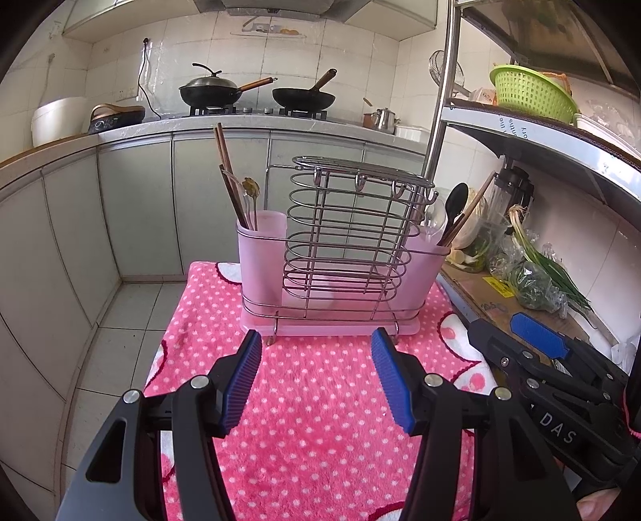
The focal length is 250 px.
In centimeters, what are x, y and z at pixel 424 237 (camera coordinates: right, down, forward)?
(13.5, -4.5, 29.4)

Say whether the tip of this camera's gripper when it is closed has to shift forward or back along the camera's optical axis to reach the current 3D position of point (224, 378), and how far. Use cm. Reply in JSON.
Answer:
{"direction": "back", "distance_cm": 5.1}

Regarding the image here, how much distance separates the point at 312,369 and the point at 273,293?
0.113 metres

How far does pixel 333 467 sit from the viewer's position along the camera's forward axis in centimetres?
20.1

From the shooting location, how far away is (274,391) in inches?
10.70

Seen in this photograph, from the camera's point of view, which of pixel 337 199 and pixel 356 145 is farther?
pixel 337 199

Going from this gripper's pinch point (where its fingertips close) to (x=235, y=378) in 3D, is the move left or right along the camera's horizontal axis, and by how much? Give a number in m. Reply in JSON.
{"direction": "left", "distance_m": 0.030}

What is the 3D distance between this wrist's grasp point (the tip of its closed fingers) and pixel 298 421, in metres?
0.177

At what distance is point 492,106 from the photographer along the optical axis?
32.8cm

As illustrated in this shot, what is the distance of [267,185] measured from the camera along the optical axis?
95.3 cm

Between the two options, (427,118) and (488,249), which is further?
(427,118)

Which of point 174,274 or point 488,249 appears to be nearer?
point 488,249

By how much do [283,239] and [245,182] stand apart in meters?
0.092

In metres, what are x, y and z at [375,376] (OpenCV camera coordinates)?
(0.077, 0.141, 0.310)

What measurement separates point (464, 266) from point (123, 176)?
1266 mm

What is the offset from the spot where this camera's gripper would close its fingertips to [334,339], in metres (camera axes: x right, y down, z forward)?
(0.023, 0.064, 0.227)

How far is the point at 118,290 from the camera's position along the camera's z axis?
97.2 cm

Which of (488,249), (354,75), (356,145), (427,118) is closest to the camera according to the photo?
(488,249)

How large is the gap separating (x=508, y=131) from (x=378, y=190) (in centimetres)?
79.0

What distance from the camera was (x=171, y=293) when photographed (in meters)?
1.050

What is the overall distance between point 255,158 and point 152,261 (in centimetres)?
69.5

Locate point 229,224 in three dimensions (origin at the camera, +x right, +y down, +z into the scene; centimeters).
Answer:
(-38.7, -21.1, 101.5)

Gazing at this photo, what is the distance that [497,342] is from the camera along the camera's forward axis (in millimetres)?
114

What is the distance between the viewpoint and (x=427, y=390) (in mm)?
71

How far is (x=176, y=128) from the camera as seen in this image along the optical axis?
28.09 inches

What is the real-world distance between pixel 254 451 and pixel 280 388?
0.089m

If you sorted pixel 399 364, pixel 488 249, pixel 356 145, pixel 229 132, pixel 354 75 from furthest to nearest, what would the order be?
pixel 354 75 > pixel 356 145 > pixel 229 132 > pixel 488 249 > pixel 399 364
